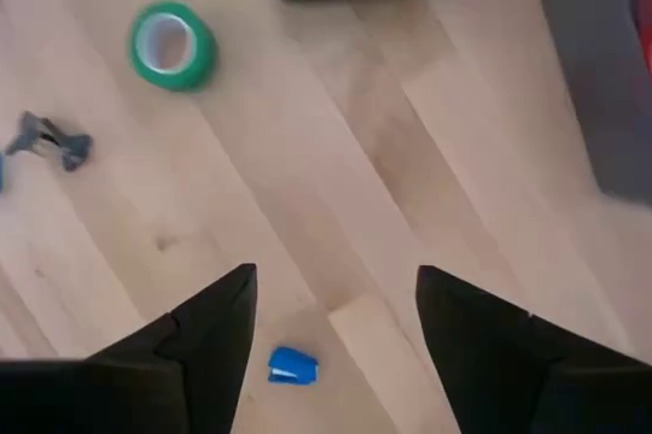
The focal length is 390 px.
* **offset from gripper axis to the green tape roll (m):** 0.114 left; 0.091 up
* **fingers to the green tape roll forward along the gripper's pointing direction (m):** 0.225
